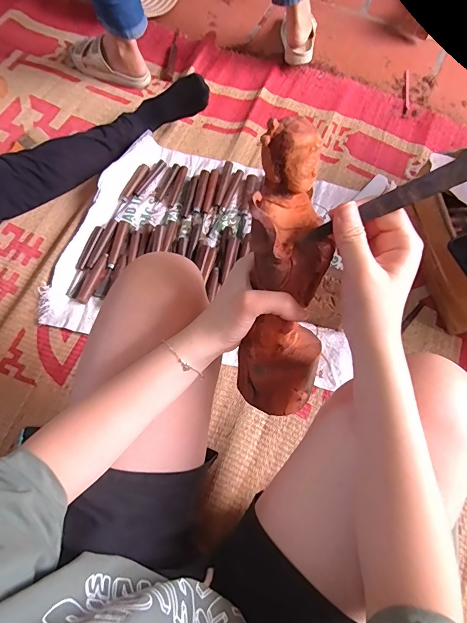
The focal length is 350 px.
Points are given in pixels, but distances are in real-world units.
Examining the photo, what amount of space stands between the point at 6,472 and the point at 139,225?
23.42 inches

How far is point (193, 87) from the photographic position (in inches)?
30.67

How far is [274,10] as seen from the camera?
1.043 m

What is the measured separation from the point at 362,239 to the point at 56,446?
0.306m

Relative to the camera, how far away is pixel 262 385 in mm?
346

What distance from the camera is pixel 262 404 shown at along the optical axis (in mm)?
364

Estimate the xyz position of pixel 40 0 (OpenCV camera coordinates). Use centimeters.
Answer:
(-55.9, -90.0, 102.4)

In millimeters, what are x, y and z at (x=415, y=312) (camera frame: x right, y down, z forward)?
(379, 1, 736)

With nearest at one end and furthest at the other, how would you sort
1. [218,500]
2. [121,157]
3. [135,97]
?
[218,500]
[121,157]
[135,97]

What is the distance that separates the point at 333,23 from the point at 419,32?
0.240 m

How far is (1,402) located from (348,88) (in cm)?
109.8

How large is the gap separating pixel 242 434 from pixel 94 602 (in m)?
0.374

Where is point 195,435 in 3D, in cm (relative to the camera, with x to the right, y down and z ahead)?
(-4.3, 14.3, 40.5)

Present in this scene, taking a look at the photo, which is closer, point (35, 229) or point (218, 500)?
point (218, 500)

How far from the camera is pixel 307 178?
0.861ft

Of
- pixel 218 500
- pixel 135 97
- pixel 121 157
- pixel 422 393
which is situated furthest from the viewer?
pixel 135 97

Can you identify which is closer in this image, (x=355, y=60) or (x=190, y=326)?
(x=190, y=326)

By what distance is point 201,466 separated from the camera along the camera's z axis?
41.5 cm

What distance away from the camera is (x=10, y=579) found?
24.3 cm

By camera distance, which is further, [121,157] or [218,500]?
[121,157]

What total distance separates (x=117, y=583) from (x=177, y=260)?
1.024 feet

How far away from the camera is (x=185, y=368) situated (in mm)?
320

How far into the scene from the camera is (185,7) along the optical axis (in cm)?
105.0
